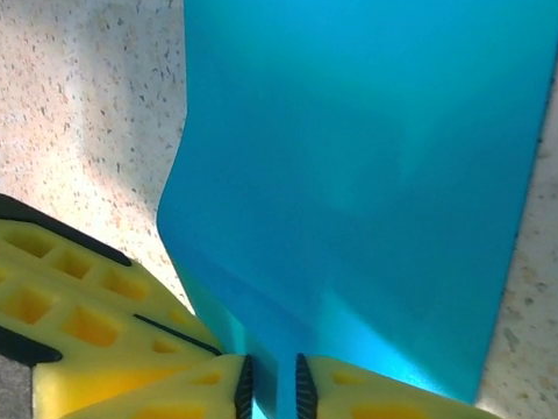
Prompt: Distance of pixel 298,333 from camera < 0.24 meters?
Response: yes

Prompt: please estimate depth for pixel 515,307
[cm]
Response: 8.3 centimeters

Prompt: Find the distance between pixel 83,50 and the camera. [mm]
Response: 174 millimeters

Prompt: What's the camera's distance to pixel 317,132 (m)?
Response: 0.105 meters

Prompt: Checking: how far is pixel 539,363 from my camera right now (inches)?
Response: 3.3 inches

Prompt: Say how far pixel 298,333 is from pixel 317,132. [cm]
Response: 5.6 centimeters

